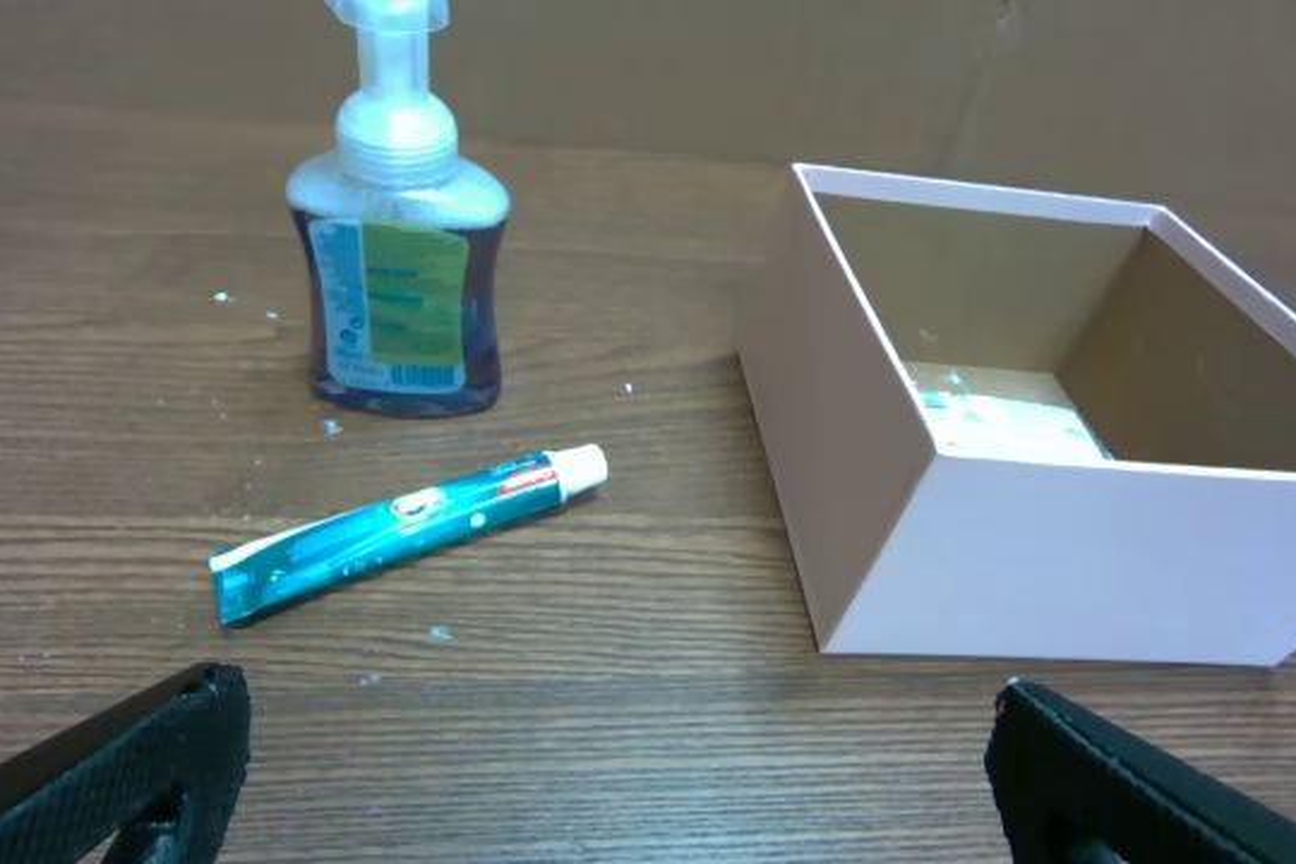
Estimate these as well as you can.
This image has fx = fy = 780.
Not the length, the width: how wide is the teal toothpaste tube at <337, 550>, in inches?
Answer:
0.9 inches
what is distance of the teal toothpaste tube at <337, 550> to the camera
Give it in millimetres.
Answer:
270 millimetres
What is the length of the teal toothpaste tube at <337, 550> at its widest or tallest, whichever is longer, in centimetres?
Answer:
14.5 centimetres
